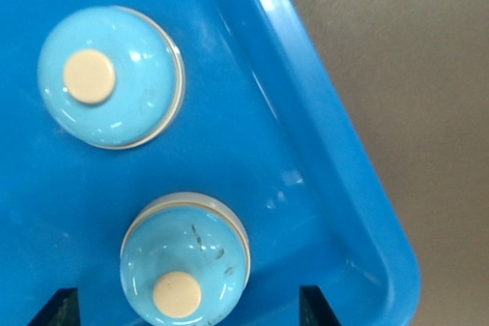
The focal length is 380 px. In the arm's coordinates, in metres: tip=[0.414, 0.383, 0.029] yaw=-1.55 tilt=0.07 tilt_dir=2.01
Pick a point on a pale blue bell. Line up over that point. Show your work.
Pale blue bell: at (185, 260)
Spot straight below the gripper: (189, 293)
Error right in the picture ≈ -0.001 m
Error up in the picture ≈ 0.017 m
Picture right, in the arm's axes = (cos(yaw), sin(yaw)) = (cos(-1.55), sin(-1.55)) = (0.021, -1.000)
Picture up, in the arm's axes = (-sin(yaw), cos(yaw)) = (1.000, 0.021)
Move = error right × picture right + error up × picture up = -0.001 × (0.021, -1.000) + 0.017 × (1.000, 0.021) = (0.017, 0.001) m
Target = tip + move = (0.414, 0.383) + (0.017, 0.001) = (0.431, 0.384) m
Distance to move = √(0.017² + 0.001²) = 0.017 m
Already lined up (within 0.02 m)? 0.017 < 0.02, so yes
